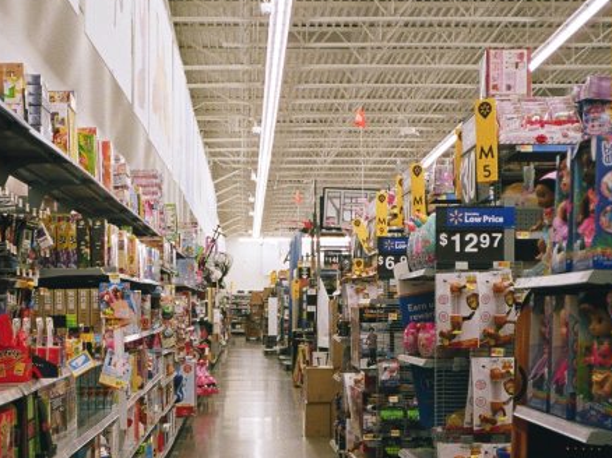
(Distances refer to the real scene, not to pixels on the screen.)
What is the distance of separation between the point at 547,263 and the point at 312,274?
38.6 feet

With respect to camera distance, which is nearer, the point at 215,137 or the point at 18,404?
the point at 18,404

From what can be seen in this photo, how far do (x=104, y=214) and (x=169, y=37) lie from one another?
18.3 feet

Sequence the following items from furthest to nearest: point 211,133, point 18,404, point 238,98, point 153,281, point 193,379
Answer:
point 211,133, point 238,98, point 193,379, point 153,281, point 18,404

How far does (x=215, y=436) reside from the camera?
922cm

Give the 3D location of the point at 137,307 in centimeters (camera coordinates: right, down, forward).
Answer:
(-117, 55, 543)

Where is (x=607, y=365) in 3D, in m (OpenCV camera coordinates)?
(0.82, 0.37, 2.14)

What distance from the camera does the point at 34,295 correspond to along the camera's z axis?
139 inches

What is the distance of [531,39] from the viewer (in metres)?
14.2

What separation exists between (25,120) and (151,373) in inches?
153

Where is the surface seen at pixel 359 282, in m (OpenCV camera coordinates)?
(0.51, 0.51, 7.49)

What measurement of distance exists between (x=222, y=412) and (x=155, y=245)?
4755 millimetres

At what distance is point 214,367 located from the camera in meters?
18.2

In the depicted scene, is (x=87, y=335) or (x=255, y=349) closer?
(x=87, y=335)

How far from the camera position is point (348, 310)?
7612 mm

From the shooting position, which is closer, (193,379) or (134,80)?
(134,80)

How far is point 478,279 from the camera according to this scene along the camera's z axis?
399cm

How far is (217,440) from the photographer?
8.95 m

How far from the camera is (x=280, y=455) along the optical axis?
26.6ft

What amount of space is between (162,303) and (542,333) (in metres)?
5.18

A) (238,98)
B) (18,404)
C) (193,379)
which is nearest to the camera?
(18,404)

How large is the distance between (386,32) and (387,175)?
13398 millimetres

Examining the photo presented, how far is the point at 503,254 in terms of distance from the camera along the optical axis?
4.13 m
